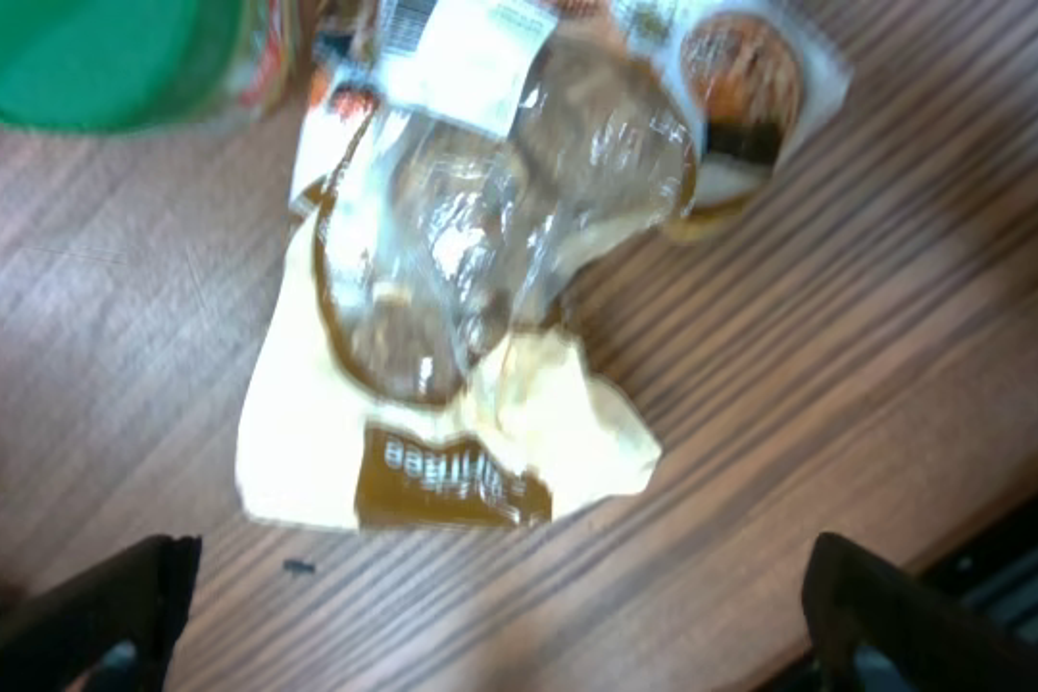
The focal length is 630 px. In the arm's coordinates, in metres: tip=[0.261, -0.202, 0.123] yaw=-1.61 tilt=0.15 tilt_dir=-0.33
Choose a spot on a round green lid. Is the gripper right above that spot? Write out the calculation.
Round green lid: at (108, 66)
Spot straight below the gripper: (479, 351)
Gap right in the picture ~ -0.071 m
Gap up in the picture ~ 0.075 m
Picture right, in the arm's axes = (cos(yaw), sin(yaw)) = (cos(-1.61), sin(-1.61)) = (-0.039, -0.999)
Picture up, in the arm's axes = (-sin(yaw), cos(yaw)) = (0.999, -0.039)
Move = gap right * picture right + gap up * picture up = -0.071 * (-0.039, -0.999) + 0.075 * (0.999, -0.039) = (0.078, 0.068) m
Target = tip + move = (0.261, -0.202) + (0.078, 0.068) = (0.339, -0.134) m
Length of the move = sqrt(0.078**2 + 0.068**2) = 0.103 m
Lined up (within 0.02 m)? 0.103 >= 0.02, so no
